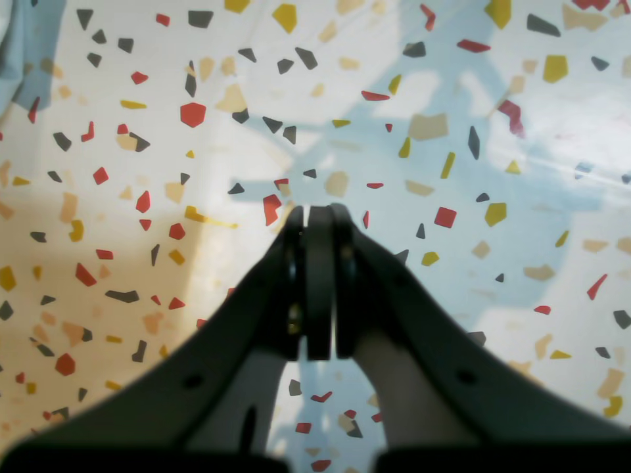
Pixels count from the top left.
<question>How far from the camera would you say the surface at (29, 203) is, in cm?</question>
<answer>Its depth is about 20.5 cm.</answer>
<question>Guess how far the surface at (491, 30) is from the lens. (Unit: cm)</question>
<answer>It's roughly 16.2 cm from the lens.</answer>
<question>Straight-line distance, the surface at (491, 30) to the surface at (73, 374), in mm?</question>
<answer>The distance is about 293 mm.</answer>
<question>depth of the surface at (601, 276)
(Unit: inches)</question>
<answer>6.8 in or so.</answer>
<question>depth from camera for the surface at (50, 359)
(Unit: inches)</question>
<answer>Maybe 8.6 in.</answer>
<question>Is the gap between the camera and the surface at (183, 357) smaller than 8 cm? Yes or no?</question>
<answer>yes</answer>
